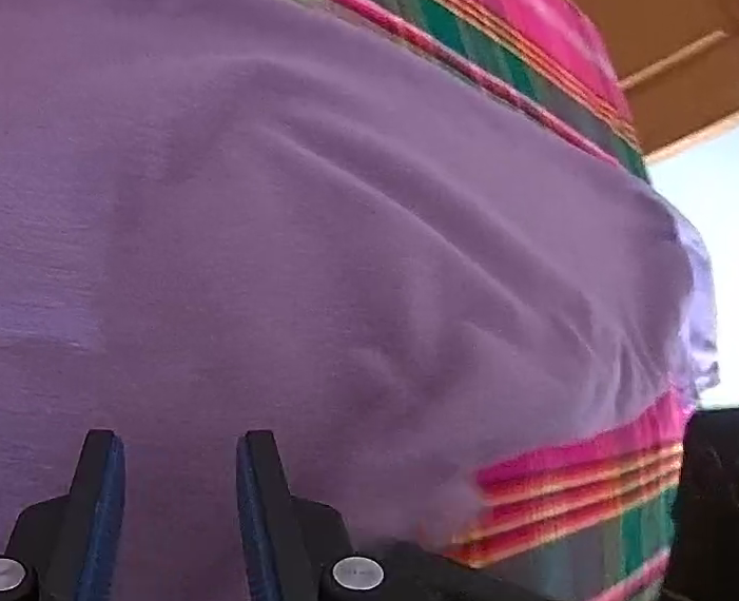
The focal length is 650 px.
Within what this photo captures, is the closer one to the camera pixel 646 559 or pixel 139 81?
pixel 139 81

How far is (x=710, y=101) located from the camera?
0.962 metres

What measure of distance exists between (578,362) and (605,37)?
1067 mm

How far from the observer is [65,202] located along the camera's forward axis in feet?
0.461

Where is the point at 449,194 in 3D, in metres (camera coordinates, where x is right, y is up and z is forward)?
(0.032, 0.040, 0.246)

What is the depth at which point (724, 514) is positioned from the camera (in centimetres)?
19.1

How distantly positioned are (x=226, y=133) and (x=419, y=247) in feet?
0.246

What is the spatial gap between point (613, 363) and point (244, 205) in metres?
0.223

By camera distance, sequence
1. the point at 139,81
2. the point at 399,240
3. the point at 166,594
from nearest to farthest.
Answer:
1. the point at 166,594
2. the point at 139,81
3. the point at 399,240

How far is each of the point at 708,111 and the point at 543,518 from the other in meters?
0.949

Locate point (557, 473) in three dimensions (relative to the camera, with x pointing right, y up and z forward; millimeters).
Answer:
(89, -77, 283)

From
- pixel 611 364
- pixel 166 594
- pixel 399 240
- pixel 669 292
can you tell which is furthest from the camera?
pixel 669 292

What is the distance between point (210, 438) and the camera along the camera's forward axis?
0.484 ft

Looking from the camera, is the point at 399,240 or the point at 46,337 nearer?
the point at 46,337

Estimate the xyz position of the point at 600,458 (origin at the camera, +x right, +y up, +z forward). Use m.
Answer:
(0.124, -0.080, 0.319)

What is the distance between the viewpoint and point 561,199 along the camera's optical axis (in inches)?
13.51

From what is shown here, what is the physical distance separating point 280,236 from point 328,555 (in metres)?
0.109

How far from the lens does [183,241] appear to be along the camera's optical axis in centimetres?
16.0

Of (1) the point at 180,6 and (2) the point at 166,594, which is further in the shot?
(1) the point at 180,6

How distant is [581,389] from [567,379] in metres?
0.015

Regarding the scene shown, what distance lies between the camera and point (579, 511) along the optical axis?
292 mm

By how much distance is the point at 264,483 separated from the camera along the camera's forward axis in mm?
102

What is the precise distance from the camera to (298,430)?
16.6 cm
